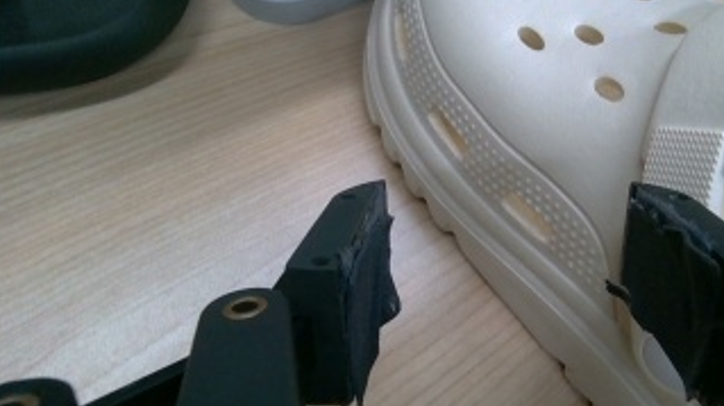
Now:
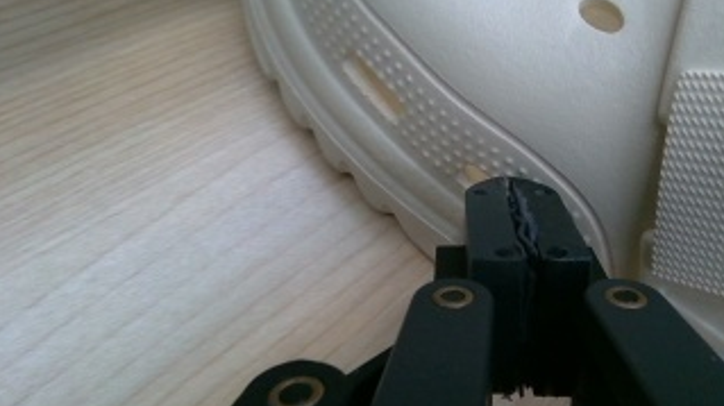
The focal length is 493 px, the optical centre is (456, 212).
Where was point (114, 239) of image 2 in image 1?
[286, 245]
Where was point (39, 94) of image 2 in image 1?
[244, 143]
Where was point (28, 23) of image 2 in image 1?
[240, 96]
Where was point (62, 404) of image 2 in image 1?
hidden
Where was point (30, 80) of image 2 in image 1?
[239, 134]
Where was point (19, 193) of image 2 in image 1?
[229, 209]
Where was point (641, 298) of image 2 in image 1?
on the gripper
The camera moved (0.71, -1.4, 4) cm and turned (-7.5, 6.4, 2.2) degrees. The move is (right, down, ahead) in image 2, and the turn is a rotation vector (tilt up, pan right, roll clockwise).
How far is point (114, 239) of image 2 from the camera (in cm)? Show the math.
Same point in image 1: (286, 245)
Lens distortion: small
Corrected for the turn = (286, 245) rotated by (7.5, -6.4, -2.2) degrees = (222, 188)
Disparity in x = 222 - 114 = 108 px
Pixels from centre = 222 - 456 = -234 px
Depth = (focal length · move right - pixels from centre · move ahead) / disparity = (493 · 0.71 - (-234) · 4) / 108 = (350.03 - (-936)) / 108 = 1286.03 / 108 = 11.9 cm
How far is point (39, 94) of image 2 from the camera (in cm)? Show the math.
Same point in image 1: (244, 143)
Lens distortion: small
Corrected for the turn = (244, 143) rotated by (7.5, -6.4, -2.2) degrees = (164, 80)
Disparity in x = 164 - 39 = 125 px
Pixels from centre = 164 - 456 = -292 px
Depth = (focal length · move right - pixels from centre · move ahead) / disparity = (493 · 0.71 - (-292) · 4) / 125 = (350.03 - (-1168)) / 125 = 1518.03 / 125 = 12.1 cm
